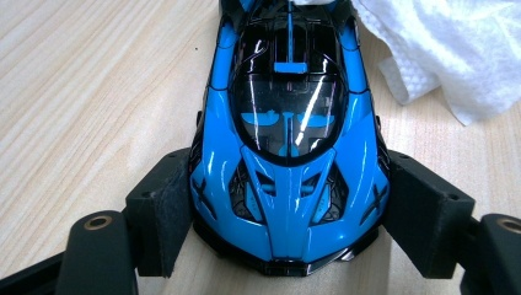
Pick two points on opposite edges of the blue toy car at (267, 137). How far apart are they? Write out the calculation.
Physical span ≈ 5.9 cm
Edges: (194, 137), (381, 137)
Apparent span = 381 - 194 = 187 px
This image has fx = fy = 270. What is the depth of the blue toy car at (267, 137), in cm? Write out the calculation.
Distance = focal length * physical span / apparent span = 270 * 5.9 / 187 = 8.5 cm
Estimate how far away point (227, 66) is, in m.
0.094
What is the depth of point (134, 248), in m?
0.065
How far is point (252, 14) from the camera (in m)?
0.098
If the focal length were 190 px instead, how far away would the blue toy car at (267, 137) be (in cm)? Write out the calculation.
Distance = focal length * physical span / apparent span = 190 * 5.9 / 187 = 6.0 cm
